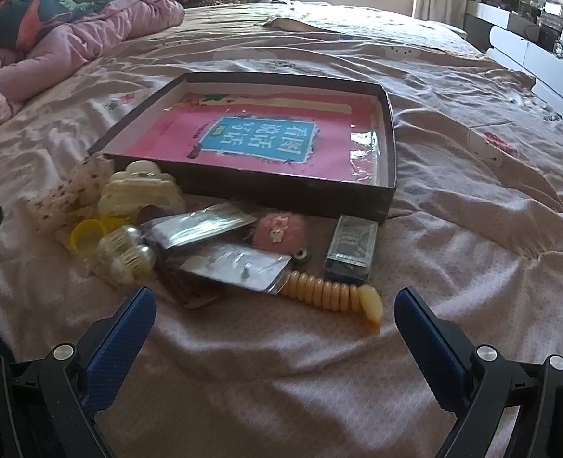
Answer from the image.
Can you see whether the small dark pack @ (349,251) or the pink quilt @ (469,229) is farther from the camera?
The pink quilt

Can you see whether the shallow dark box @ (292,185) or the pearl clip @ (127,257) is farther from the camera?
The shallow dark box

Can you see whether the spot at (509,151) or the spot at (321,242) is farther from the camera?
The spot at (509,151)

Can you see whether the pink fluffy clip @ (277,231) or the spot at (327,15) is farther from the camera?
The spot at (327,15)

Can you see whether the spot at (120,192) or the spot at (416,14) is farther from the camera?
The spot at (416,14)

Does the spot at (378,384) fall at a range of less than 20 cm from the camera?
Yes

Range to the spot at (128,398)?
14.1 cm

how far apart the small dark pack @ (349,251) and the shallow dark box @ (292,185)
6.9 cm

